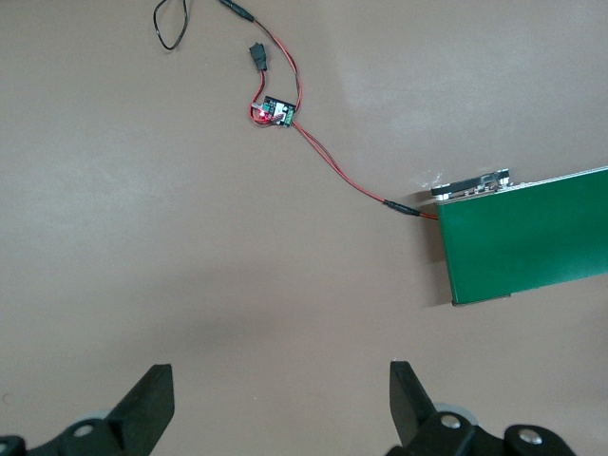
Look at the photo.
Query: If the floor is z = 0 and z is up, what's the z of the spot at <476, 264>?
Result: 7.0cm
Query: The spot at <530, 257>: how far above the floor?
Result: 7.3cm
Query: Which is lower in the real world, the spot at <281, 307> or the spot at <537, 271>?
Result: the spot at <281, 307>
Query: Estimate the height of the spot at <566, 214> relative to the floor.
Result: 7.1cm
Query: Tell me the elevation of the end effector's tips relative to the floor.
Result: 43.5cm
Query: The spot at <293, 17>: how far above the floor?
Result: 0.0cm
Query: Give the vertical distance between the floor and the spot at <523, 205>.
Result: 7.0cm
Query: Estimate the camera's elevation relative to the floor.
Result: 58.8cm
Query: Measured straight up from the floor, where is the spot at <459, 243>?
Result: 6.9cm
